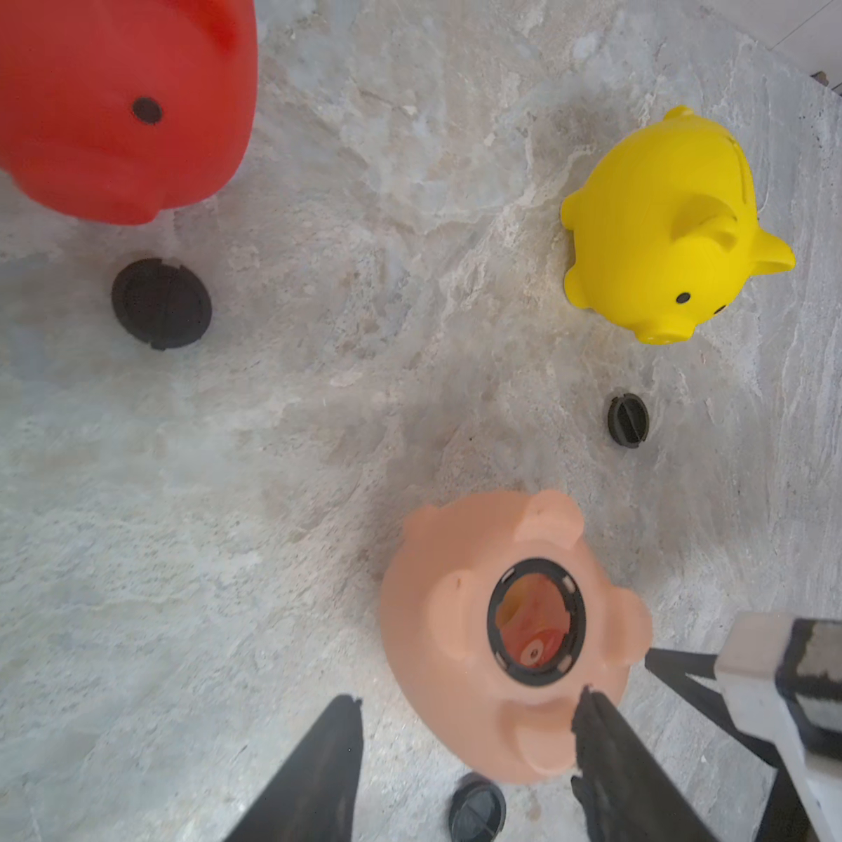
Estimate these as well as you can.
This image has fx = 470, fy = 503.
**Flicking between left and right images of a stereo camera here, which would appear to jump more: the yellow piggy bank at (673, 243) or the red plastic piggy bank at (102, 95)?**
the red plastic piggy bank

**From the wrist camera's view, which side of the red plastic piggy bank at (102, 95) faces toward the gripper: right or left?**
right

**If the yellow piggy bank at (673, 243) gets picked up only if it is not closer to the camera than the red plastic piggy bank at (102, 95), does the yellow piggy bank at (673, 243) get picked up?**
yes

**From the camera's view, can you rule out the red plastic piggy bank at (102, 95) being to the right of the yellow piggy bank at (673, 243)?**
yes

**Suppose the round black cap at (163, 305) and the yellow piggy bank at (673, 243) swapped spots. In the image, which side of the round black cap at (163, 305) would the yellow piggy bank at (673, 243) then be on: right or left?**
left

**From which side should air be blown at the round black cap at (163, 305) to move it away from the photo's middle, right or left?**
right

